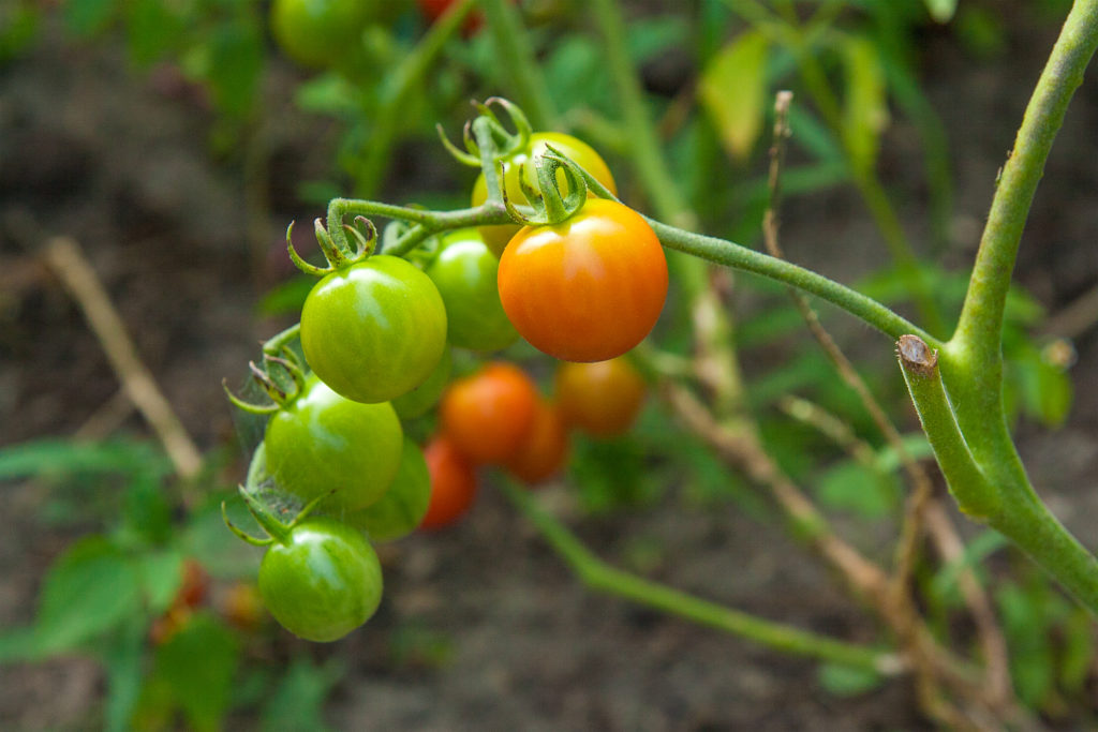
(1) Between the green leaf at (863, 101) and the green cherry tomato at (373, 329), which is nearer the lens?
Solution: the green cherry tomato
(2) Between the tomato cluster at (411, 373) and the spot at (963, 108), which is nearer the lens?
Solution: the tomato cluster at (411, 373)
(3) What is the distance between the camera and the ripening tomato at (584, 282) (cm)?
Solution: Around 23.0 centimeters.
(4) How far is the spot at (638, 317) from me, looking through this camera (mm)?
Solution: 235 millimeters from the camera.
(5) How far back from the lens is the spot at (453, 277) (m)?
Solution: It's 0.258 meters away.
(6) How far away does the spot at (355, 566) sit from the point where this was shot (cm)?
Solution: It's about 24.9 centimeters away.
